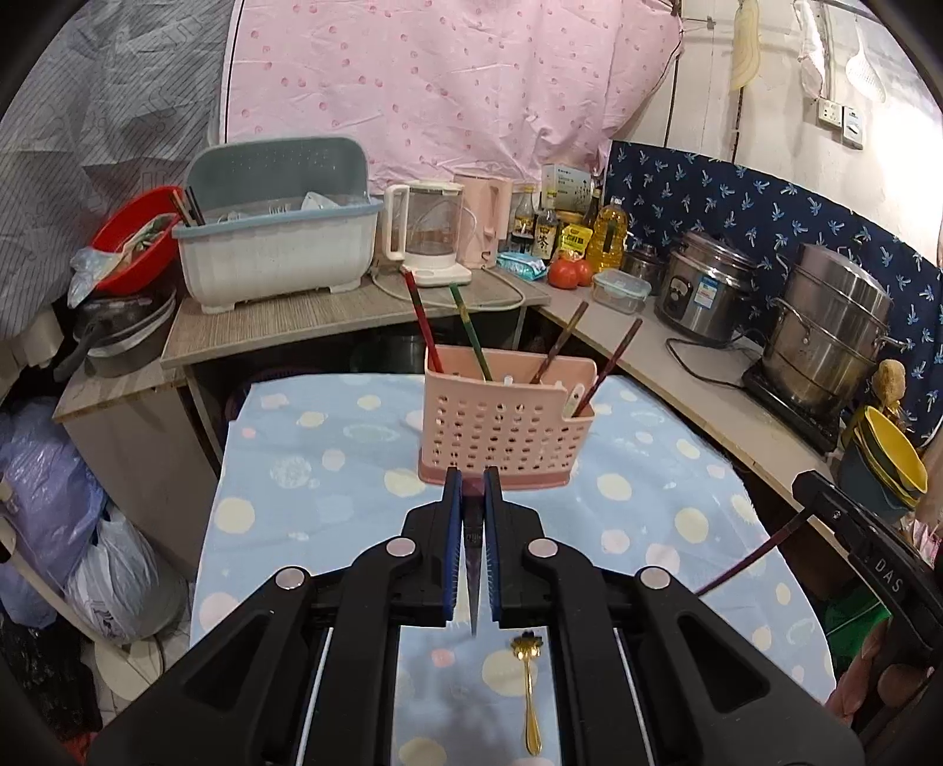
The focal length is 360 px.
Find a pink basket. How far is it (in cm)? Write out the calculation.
Position in the image: (479, 423)
Edges: (424, 413), (590, 425)
Apparent span = √((590 - 424)² + (425 - 413)²) = 166 px
True span ≈ 18.0 cm
Distance from the camera = focal length × true span / apparent span = 360 × 18.0 / 166 = 39.0 cm
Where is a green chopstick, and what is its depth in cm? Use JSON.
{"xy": [463, 309], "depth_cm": 35.7}
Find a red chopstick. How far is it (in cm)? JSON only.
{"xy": [407, 275], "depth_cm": 34.2}
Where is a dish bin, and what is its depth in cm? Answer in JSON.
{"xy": [260, 246], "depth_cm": 51.8}
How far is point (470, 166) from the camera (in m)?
0.933
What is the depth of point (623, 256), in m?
1.067
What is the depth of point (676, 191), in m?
0.965
